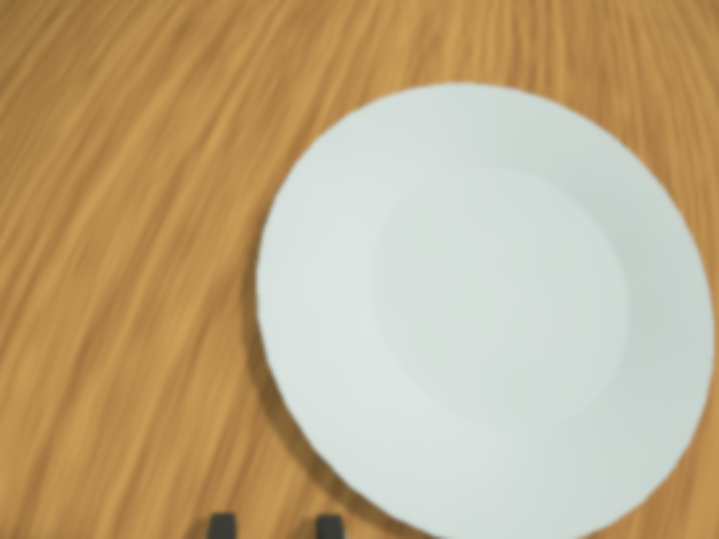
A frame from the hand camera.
is the plate near (486, 314) further away than 9.8cm from cam
A) Yes
B) No
A
For this image, determine the depth of the spot at (282, 465).
A) 30.0cm
B) 18.1cm
B
The spot at (282, 59) vs the spot at (314, 362): is the first one nearer the camera?
A) No
B) Yes
A
